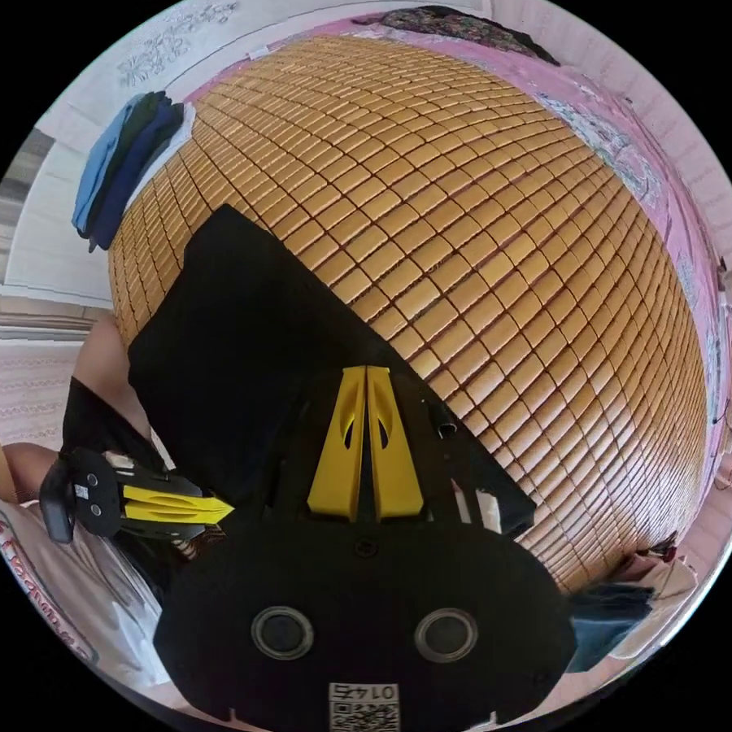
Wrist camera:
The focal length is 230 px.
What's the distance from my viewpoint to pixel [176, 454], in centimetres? Approximately 21 cm.
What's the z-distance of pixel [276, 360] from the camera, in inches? Around 8 in.
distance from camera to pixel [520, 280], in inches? Depth: 7 in.
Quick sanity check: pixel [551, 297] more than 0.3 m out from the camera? Nope.
